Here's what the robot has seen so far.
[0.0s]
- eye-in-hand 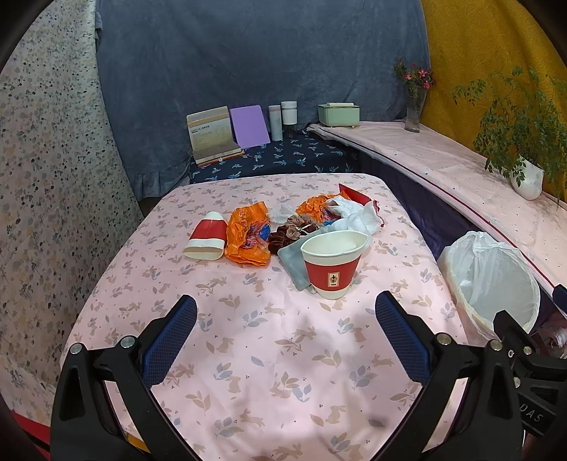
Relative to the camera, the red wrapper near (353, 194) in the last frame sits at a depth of 17.5 in.
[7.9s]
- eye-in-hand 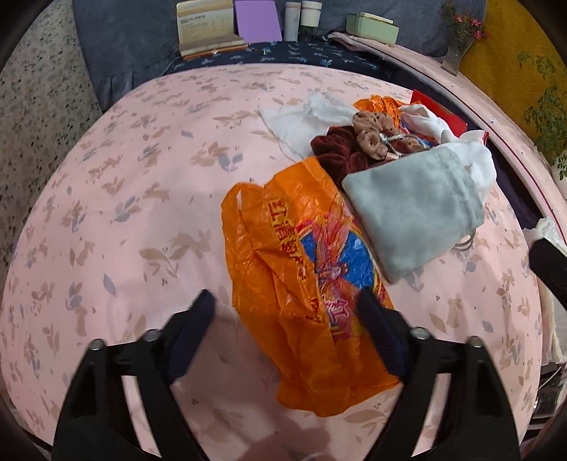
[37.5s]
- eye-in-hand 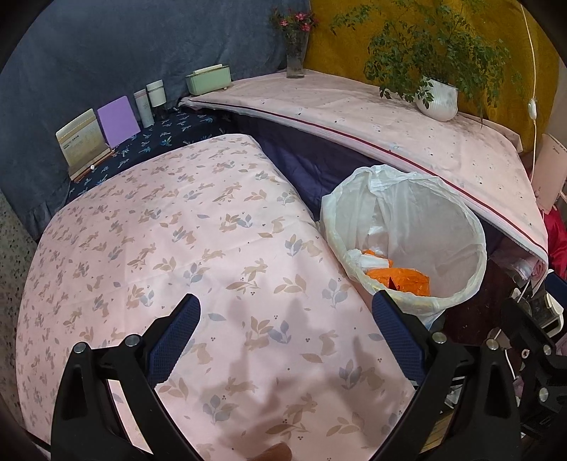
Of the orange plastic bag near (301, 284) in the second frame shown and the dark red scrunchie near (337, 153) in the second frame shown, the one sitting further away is the dark red scrunchie.
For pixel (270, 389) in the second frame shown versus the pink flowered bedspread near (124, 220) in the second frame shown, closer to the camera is pixel (270, 389) in the second frame shown.
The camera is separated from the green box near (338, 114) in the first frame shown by 36.6 in.
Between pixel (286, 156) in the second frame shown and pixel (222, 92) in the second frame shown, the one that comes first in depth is pixel (286, 156) in the second frame shown.
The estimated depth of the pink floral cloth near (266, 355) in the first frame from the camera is 9.3 in.
